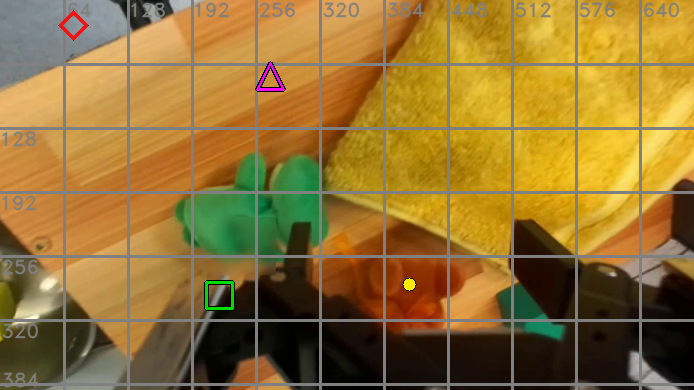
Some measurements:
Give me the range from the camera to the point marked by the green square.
11 centimeters
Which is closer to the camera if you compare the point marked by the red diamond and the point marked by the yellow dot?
the point marked by the yellow dot
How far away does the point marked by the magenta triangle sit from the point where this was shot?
18 centimeters
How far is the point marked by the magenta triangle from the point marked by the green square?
11 centimeters
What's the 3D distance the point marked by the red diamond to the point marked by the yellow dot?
71 centimeters
